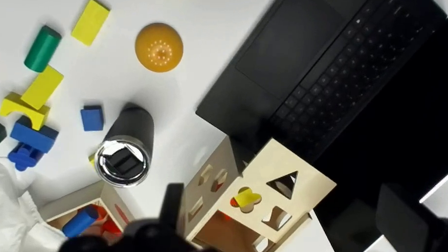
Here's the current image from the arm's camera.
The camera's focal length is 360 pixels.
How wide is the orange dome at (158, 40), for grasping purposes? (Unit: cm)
Roughly 7.0 cm.

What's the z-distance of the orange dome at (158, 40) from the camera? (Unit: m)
Roughly 0.519 m.

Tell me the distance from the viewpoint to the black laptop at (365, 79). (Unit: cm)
Roughly 57.0 cm.

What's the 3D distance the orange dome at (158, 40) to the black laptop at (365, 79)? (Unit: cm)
Roughly 32.7 cm.

